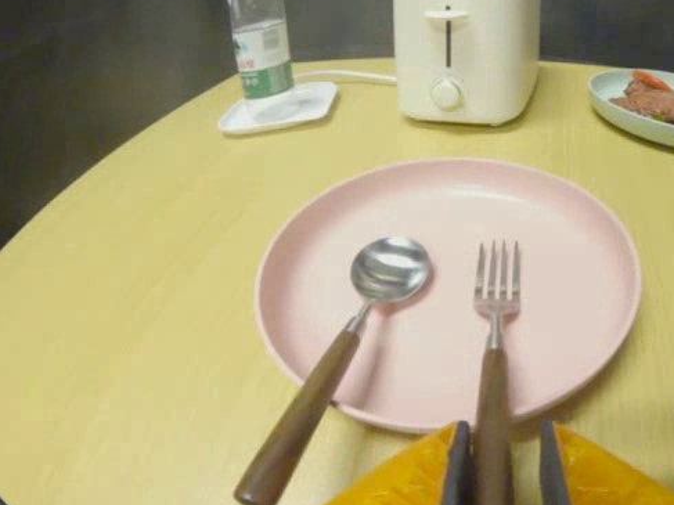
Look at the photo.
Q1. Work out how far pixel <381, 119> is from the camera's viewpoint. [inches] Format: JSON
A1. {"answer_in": 18.2}

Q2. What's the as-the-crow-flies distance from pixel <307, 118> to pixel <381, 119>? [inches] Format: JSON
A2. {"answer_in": 3.2}

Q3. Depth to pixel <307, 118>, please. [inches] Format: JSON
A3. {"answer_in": 18.9}

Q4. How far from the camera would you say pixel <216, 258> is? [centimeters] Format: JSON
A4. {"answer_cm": 32.4}

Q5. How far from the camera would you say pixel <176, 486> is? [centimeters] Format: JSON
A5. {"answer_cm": 18.8}

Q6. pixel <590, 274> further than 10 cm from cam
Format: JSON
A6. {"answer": true}

